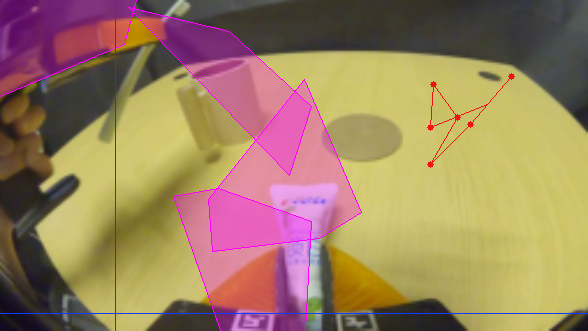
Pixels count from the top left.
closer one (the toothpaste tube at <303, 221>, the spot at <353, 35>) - The toothpaste tube at <303, 221>.
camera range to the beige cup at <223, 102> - 25.6 centimetres.
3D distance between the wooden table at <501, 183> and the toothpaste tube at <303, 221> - 20.5 centimetres.
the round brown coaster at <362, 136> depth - 27.0 centimetres.
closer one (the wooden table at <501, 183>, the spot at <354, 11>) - The wooden table at <501, 183>.
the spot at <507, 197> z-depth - 15.7 centimetres.
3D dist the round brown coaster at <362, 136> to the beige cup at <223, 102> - 16.8 centimetres.
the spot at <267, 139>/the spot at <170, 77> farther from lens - The spot at <170, 77>.
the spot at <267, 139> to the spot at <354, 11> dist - 50.8 centimetres.
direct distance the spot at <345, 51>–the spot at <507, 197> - 60.4 centimetres.
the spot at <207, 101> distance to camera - 25.2 centimetres.
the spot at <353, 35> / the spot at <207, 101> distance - 51.5 centimetres.
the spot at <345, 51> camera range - 59.5 centimetres.
